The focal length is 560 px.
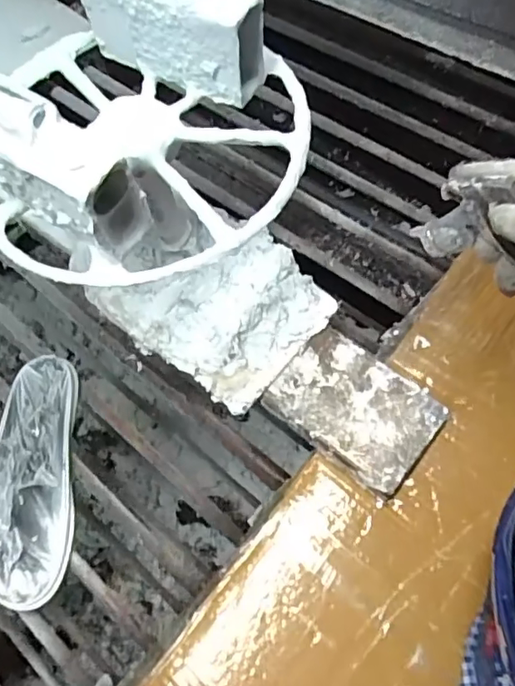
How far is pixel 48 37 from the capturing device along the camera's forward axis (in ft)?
2.899

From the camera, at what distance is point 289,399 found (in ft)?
1.948

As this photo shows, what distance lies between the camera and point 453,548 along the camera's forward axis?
552mm

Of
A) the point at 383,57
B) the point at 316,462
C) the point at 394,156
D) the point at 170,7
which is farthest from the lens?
the point at 383,57

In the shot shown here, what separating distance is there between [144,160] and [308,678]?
466 mm

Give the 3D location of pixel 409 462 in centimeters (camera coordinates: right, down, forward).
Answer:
(14.7, 11.4, 55.6)

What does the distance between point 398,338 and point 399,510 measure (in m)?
0.185

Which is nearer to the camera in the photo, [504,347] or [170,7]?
[170,7]

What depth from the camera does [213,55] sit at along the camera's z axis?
41.5 centimetres

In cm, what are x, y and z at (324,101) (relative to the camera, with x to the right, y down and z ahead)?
(10.3, -37.4, 84.3)

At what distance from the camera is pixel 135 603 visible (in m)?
1.138

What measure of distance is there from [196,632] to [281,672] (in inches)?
3.34

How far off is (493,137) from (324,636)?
709 mm

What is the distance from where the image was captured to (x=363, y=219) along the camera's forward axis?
3.879 feet

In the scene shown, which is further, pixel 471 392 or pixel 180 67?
pixel 471 392

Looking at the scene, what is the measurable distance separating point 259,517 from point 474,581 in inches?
8.22

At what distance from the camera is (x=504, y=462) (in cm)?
58.5

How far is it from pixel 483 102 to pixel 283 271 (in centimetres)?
43.5

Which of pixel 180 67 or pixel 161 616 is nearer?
pixel 180 67

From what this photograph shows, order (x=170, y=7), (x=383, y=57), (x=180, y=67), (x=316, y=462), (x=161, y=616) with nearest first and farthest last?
(x=170, y=7) < (x=180, y=67) < (x=316, y=462) < (x=383, y=57) < (x=161, y=616)

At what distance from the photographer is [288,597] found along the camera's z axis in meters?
0.544

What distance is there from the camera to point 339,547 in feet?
1.826

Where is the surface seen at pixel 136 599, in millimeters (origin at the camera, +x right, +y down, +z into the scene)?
(-239, 503, 1153)
